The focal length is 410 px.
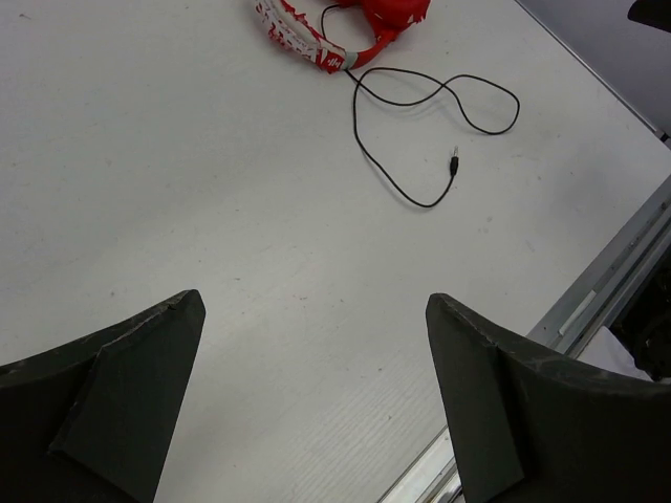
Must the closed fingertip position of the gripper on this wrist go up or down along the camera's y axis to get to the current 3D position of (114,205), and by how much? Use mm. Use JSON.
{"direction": "up", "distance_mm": 58}

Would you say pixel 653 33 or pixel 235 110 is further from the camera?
pixel 653 33

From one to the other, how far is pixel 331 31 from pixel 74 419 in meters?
0.496

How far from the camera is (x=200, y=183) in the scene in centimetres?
36.3

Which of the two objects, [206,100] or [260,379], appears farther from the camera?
[206,100]

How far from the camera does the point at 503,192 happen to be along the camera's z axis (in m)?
0.449

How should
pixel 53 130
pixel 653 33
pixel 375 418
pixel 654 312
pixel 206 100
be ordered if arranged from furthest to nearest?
pixel 653 33, pixel 654 312, pixel 206 100, pixel 53 130, pixel 375 418

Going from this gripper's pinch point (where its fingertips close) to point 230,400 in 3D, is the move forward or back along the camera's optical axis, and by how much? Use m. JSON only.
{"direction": "forward", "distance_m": 0.155}

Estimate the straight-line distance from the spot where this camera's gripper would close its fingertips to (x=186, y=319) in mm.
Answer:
44

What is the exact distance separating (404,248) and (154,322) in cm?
30.5

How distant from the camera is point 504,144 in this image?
478mm

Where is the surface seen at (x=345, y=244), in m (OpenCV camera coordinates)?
(0.016, -0.010, 0.377)

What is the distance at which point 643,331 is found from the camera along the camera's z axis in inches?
16.51

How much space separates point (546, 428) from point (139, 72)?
43.8 centimetres

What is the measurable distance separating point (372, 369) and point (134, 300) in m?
0.196

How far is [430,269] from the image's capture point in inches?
15.33

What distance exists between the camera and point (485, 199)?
17.30 inches

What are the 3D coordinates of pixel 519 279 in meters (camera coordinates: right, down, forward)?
(0.192, 0.024, 0.411)

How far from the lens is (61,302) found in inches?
11.80

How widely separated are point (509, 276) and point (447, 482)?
201mm

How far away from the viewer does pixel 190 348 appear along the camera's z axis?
0.455 feet

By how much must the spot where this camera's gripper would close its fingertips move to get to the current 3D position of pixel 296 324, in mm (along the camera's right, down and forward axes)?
(-20, 40, 189)

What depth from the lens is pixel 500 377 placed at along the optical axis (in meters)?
0.084

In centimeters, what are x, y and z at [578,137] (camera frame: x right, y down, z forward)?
(31.7, -14.9, 51.6)

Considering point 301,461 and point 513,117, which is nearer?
point 301,461

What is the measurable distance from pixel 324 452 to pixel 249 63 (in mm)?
377

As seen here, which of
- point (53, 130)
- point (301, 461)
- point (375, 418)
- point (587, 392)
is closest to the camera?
point (587, 392)
